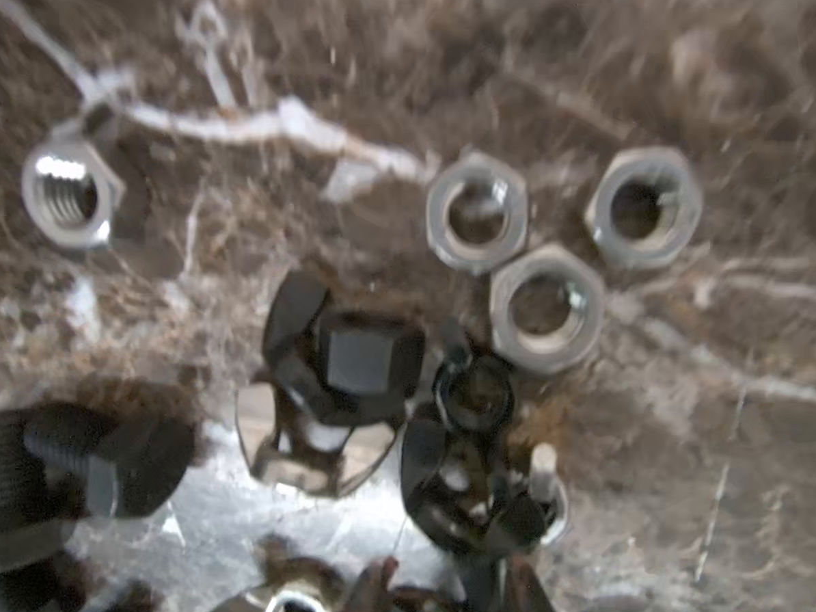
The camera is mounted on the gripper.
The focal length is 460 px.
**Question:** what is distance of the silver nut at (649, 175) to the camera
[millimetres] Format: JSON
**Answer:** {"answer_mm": 92}

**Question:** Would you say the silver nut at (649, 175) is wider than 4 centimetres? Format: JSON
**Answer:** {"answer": false}

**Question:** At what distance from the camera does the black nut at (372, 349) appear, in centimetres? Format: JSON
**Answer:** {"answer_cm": 9.2}

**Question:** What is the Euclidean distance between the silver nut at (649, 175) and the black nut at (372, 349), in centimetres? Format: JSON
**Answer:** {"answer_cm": 6.4}

